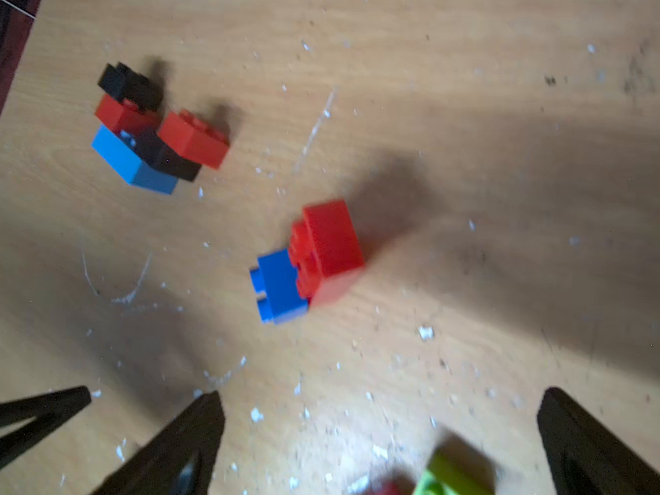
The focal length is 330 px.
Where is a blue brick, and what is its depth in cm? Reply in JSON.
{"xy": [282, 305], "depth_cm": 17.1}
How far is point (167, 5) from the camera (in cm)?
30.8
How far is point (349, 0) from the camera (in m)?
0.229
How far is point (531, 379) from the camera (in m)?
0.153
